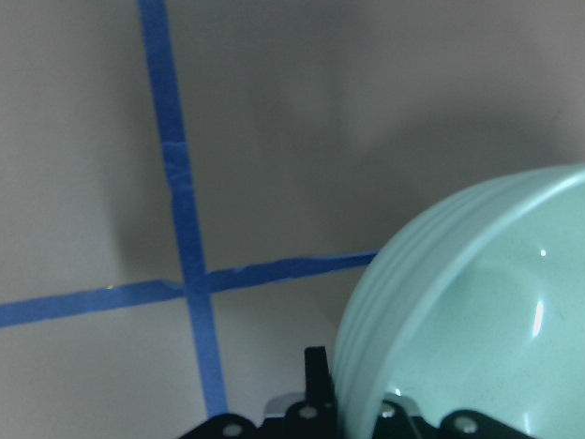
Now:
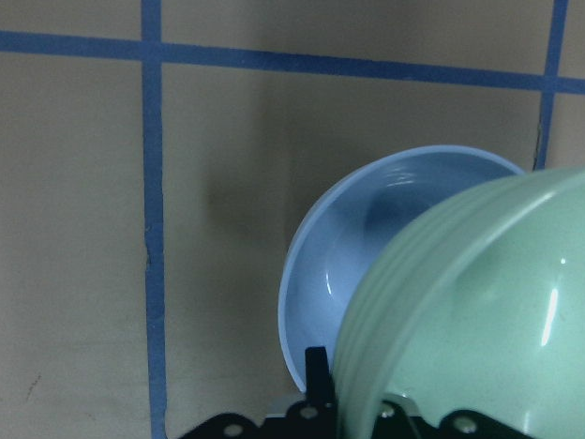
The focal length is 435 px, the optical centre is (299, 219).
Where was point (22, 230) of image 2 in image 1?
out of view
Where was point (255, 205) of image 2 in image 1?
out of view
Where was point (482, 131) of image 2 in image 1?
out of view
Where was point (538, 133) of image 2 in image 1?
out of view
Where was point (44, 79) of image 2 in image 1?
out of view
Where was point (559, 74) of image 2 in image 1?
out of view
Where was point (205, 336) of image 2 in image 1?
out of view
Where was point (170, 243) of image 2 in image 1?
out of view
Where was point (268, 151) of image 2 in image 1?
out of view
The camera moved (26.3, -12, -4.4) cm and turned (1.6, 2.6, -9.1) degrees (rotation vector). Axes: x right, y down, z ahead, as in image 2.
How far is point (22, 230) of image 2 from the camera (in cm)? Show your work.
Match in image 1: out of view, so can't triangulate
Depth by eye: about 23.0 cm
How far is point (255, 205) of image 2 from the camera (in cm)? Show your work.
Match in image 1: out of view, so can't triangulate
Depth by eye: about 25.1 cm
